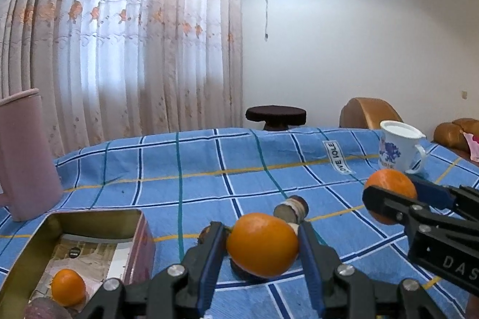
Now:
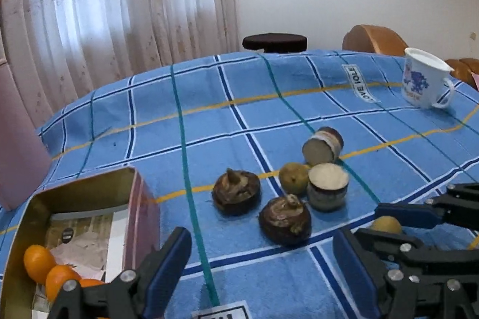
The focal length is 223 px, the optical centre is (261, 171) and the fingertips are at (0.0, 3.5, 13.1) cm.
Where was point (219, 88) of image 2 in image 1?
[215, 158]
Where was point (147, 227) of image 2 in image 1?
[145, 257]
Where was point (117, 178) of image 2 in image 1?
[124, 217]
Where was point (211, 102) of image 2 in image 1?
[207, 169]
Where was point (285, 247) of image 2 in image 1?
[248, 282]
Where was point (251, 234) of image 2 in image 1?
[223, 270]
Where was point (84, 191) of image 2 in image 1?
[95, 221]
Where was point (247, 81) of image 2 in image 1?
[238, 154]
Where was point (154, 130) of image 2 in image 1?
[157, 187]
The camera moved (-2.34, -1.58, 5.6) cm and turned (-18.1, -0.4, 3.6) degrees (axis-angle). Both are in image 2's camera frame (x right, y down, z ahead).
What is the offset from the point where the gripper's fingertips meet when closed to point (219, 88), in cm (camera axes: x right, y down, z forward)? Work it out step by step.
Match in image 1: (215, 158)
Lens distortion: small
Corrected for the turn = (215, 158) rotated by (18.1, 0.4, -3.6) degrees = (210, 87)
Disparity in x = 210 - 219 = -9 px, too small to triangulate
Depth ~ 32.2 cm
Right of the camera ~ -6.4 cm
Down from the camera ~ -12.9 cm
From the fingertips = (right, down, depth) - fingertips = (-6.4, -12.9, 32.2) - (0.0, 3.5, 13.1) = (-6.4, -16.4, 19.1) cm
Between the fingers? no
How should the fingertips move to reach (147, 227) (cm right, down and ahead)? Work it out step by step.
Match in image 1: (145, 257)
Lens distortion: too large to triangulate
Depth ~ 14.7 cm
Right of the camera ~ -8.4 cm
Down from the camera ~ 4.1 cm
From the fingertips = (right, down, depth) - fingertips = (-8.4, 4.1, 14.7) - (0.0, 3.5, 13.1) = (-8.4, 0.6, 1.6) cm
Between the fingers? no
